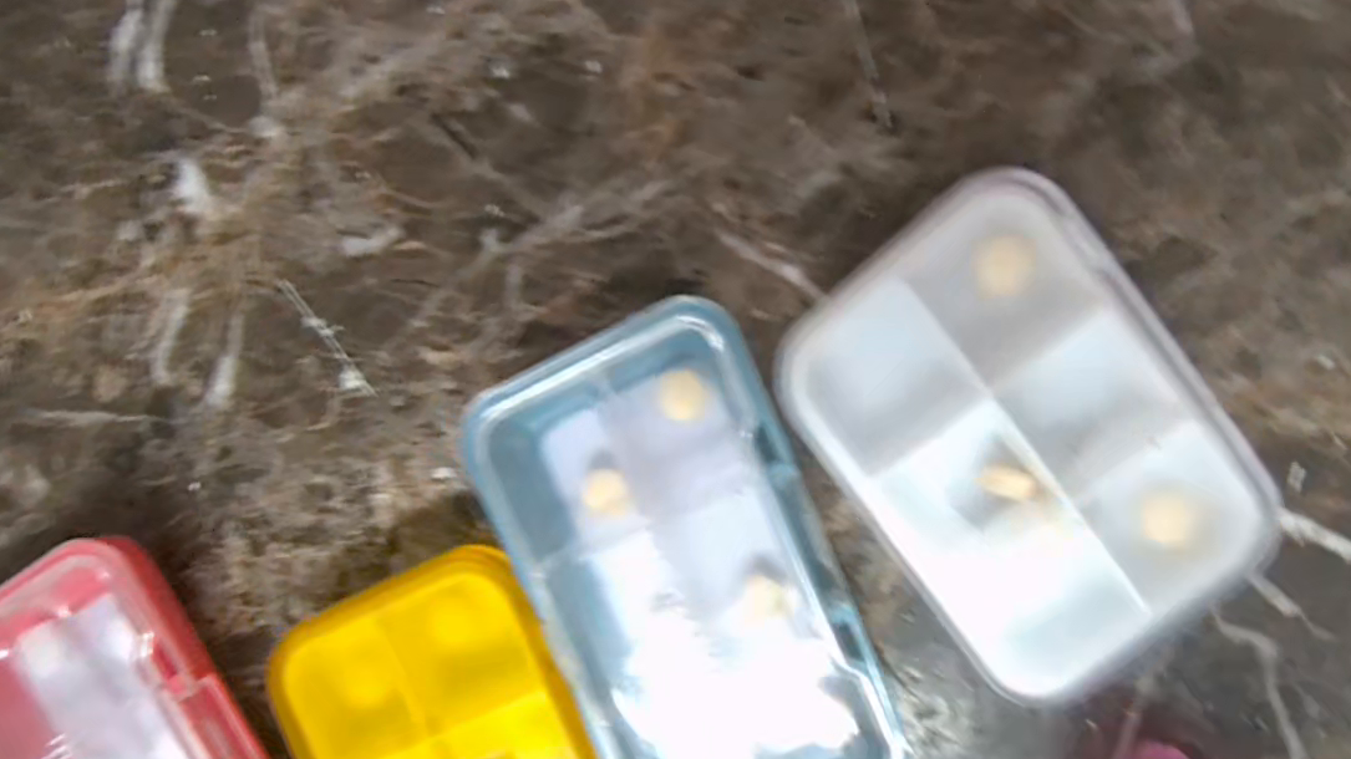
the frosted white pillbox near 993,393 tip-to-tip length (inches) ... 3.8
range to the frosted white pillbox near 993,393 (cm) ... 17.4
